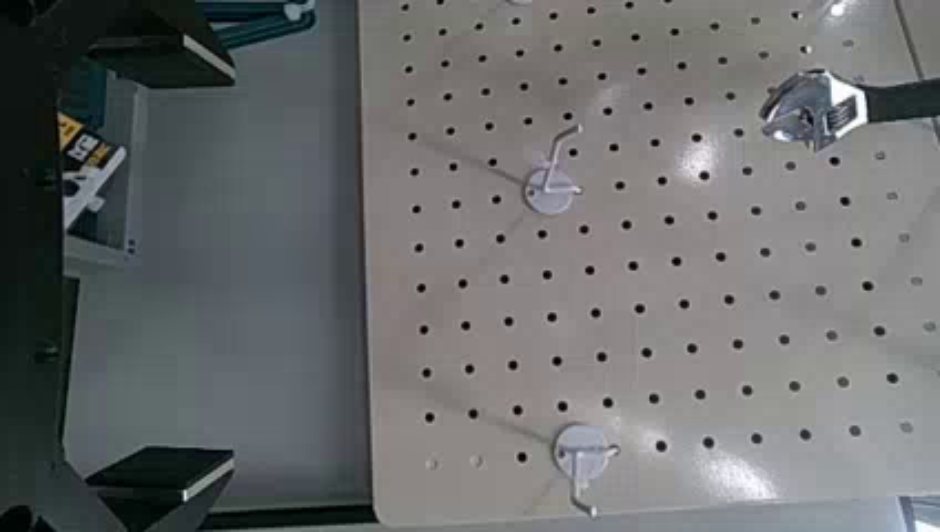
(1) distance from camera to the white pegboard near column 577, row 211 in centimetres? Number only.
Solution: 33.3
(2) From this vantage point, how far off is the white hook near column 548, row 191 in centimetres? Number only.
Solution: 33.2
